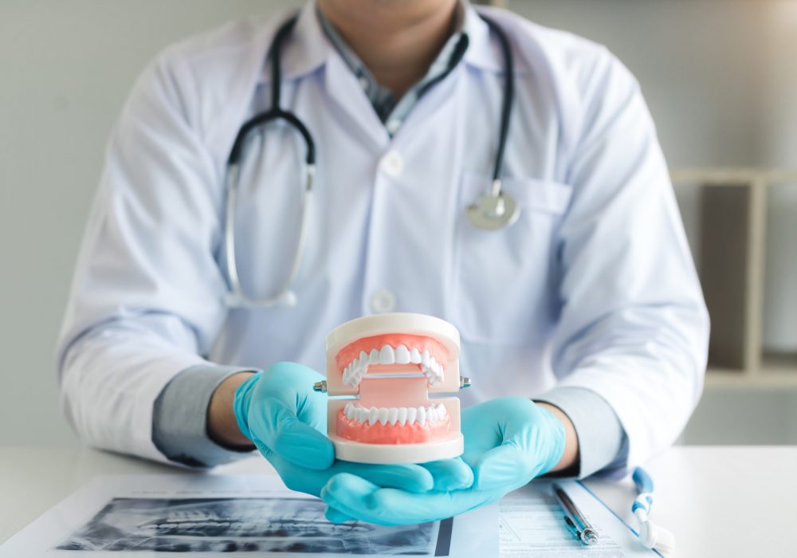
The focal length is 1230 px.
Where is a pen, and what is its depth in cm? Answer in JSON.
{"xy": [575, 517], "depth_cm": 79.8}
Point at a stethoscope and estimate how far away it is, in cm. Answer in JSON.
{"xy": [477, 212], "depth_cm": 110.7}
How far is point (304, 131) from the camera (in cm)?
110.9
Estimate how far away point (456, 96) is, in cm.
114.3
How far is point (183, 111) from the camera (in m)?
1.135
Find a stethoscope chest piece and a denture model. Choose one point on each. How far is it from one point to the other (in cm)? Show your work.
Stethoscope chest piece: pixel (492, 211), depth: about 110.0 cm
Denture model: pixel (393, 388), depth: about 78.3 cm
Offset across the image: about 15.7 cm
Depth offset = 110.0 - 78.3 = 31.7 cm
Straight-line distance = sqrt(offset across the image^2 + depth offset^2) = sqrt(15.7^2 + 31.7^2) = 35.4 cm
